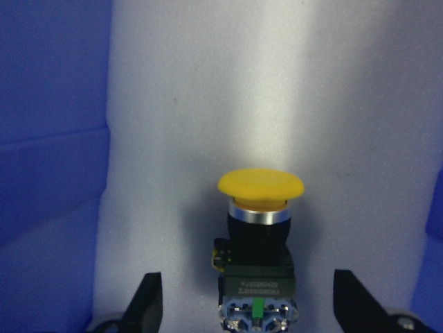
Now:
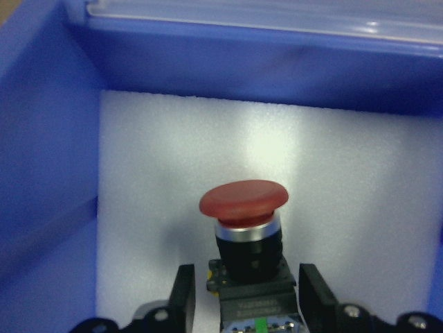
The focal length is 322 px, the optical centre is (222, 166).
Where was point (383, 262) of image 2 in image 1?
[415, 45]
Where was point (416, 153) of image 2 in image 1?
out of view
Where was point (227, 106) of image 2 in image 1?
out of view
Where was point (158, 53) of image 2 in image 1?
out of view
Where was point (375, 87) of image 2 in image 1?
out of view
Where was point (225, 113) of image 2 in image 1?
out of view
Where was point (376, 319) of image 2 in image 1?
on the gripper
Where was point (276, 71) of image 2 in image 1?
out of view
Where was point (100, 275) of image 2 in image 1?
[113, 46]
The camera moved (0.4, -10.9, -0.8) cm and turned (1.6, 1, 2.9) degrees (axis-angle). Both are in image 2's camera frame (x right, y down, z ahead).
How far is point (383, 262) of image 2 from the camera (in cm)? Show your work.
Same point in image 1: (415, 45)
Lens distortion: small
With the camera's turn undone = (415, 45) rotated by (-1.6, -1, -2.9) degrees = (400, 47)
Parallax in y = 47 - 262 = -215 px
Pixels from centre = 47 - 166 = -119 px
Depth = (focal length * move down - pixels from centre * move ahead) / parallax = (322 * (-10.9) - (-119) * (-0.8)) / (-215) = (-3509.8 - 95.2) / (-215) = -3605 / (-215) = 16.8 cm
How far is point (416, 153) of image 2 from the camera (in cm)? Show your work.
Same point in image 1: out of view, so can't triangulate
Depth: about 16.0 cm
